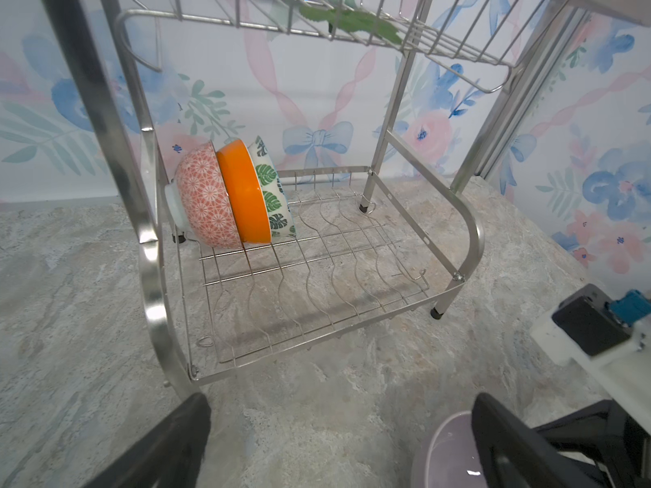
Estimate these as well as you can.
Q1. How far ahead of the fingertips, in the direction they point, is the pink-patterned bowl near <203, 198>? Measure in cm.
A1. 19.7 centimeters

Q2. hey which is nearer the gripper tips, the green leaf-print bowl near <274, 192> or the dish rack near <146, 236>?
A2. the dish rack

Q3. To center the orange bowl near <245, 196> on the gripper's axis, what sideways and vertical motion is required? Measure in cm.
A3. left 9.7 centimeters / up 0.9 centimeters

